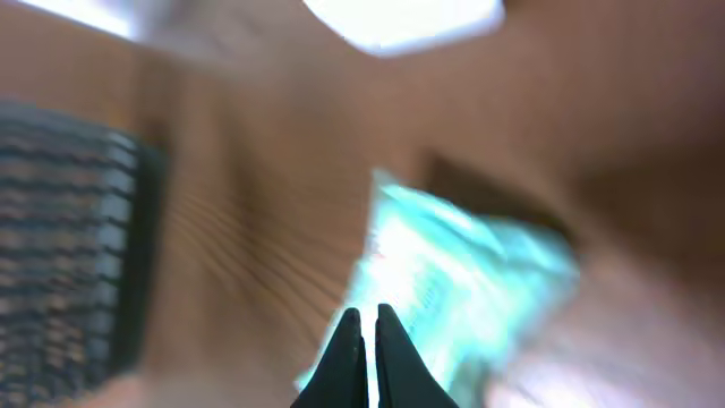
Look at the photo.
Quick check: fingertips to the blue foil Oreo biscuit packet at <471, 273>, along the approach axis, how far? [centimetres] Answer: 5.6
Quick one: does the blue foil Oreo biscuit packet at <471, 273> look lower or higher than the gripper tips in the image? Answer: higher
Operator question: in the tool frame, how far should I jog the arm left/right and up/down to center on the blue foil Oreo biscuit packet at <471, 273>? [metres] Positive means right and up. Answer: [+0.047, -0.020]
